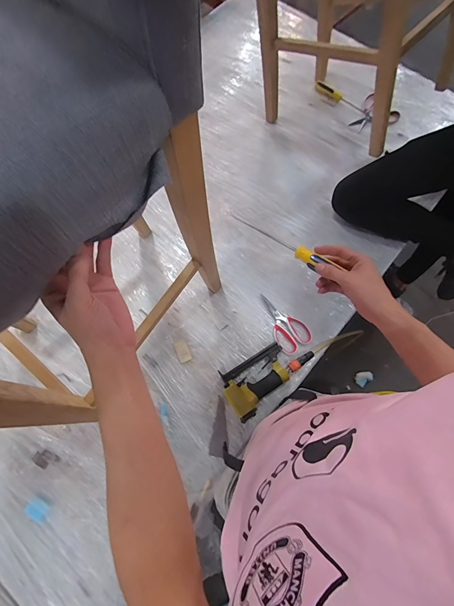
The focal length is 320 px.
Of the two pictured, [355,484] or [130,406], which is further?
[130,406]

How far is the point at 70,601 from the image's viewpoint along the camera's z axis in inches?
27.04

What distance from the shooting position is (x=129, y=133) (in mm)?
275

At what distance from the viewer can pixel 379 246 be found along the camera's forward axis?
99.5 centimetres

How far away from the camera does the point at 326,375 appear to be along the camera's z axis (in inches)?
56.67

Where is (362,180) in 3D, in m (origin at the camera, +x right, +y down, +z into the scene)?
(0.404, -0.364, 0.939)

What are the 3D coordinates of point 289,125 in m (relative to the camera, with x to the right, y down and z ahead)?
(0.222, -0.634, 1.127)

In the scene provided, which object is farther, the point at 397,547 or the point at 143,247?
the point at 143,247

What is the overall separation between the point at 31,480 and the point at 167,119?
0.847 meters

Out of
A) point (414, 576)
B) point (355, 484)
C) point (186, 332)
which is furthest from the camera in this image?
point (186, 332)

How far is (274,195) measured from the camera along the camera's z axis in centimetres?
102.6

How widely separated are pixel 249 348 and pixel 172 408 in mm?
256

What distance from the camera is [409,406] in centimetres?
26.3

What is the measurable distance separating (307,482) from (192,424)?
0.586 meters

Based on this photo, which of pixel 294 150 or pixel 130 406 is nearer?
pixel 130 406

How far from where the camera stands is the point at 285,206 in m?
1.012

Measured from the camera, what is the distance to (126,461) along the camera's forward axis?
0.317 metres

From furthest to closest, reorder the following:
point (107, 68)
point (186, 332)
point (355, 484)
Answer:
1. point (186, 332)
2. point (107, 68)
3. point (355, 484)

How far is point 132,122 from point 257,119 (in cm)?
102.1

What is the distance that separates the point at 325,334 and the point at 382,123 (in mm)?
580

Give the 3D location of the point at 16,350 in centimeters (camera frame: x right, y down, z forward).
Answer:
(-41.4, 9.4, 61.9)

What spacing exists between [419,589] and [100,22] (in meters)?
0.426

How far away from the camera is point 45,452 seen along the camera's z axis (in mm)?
773
